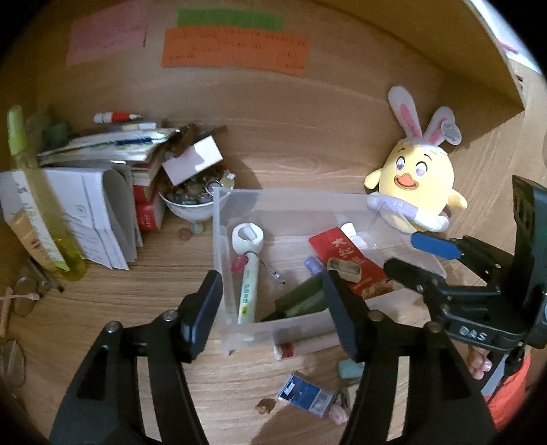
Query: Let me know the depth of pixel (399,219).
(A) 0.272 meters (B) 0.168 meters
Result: (A)
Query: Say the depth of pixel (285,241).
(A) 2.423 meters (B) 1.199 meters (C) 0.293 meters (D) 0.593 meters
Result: (C)
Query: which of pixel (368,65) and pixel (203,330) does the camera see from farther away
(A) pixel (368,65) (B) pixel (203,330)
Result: (A)
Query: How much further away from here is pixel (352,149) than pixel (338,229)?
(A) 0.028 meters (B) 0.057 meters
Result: (B)
